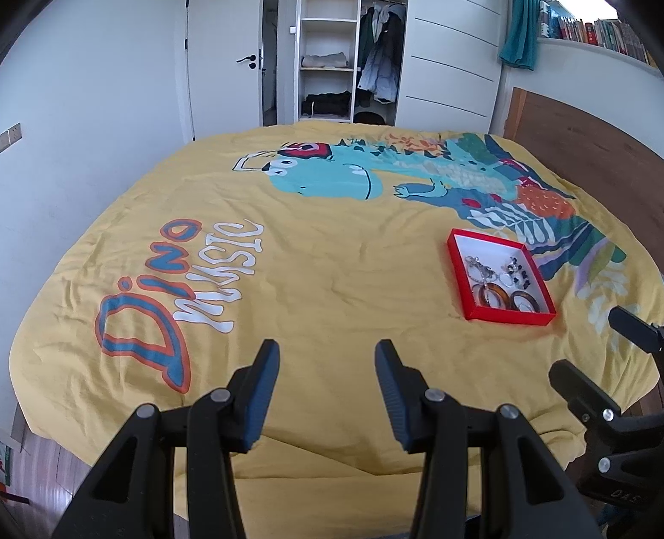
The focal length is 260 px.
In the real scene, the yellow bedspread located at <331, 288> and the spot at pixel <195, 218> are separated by 0.371 m, point to point.
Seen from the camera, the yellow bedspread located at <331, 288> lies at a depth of 0.413 m.
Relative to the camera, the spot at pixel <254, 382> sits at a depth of 0.084 m.
